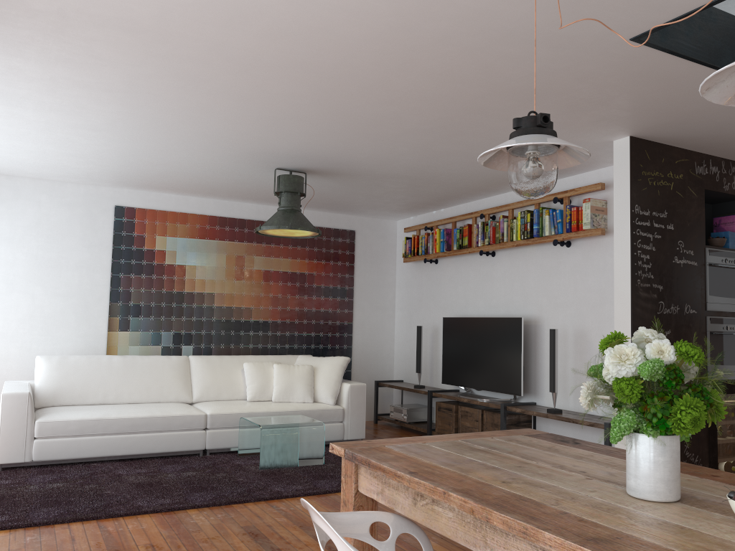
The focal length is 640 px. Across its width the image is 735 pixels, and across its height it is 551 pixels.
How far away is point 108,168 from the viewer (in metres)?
5.72

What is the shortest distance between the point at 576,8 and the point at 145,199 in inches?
202

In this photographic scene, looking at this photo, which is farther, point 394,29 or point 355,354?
point 355,354

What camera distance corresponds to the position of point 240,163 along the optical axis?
17.8 ft

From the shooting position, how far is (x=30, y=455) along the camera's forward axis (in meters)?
4.79

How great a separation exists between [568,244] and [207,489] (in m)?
3.52

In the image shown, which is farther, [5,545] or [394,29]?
[5,545]

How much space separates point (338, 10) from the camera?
273cm

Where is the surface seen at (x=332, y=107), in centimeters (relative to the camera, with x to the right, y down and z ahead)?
(-22, -104, 396)

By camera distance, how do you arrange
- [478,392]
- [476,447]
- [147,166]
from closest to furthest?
[476,447]
[147,166]
[478,392]

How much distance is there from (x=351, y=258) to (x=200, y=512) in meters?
4.31

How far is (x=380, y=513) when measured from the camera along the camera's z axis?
1.97m

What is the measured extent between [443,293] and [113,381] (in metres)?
3.52

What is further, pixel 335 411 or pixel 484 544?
pixel 335 411

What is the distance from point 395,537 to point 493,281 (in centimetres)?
466

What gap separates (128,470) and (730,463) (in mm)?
4478

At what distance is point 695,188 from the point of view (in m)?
4.67

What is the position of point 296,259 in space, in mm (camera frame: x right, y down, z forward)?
(-825, -189, 7432)

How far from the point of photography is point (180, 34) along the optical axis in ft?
9.84

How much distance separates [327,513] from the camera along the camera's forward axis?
1.87 m

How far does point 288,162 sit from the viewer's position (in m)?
5.33

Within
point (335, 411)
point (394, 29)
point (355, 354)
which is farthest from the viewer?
point (355, 354)

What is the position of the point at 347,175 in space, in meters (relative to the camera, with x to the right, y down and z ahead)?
(-0.18, -0.90, 5.74)
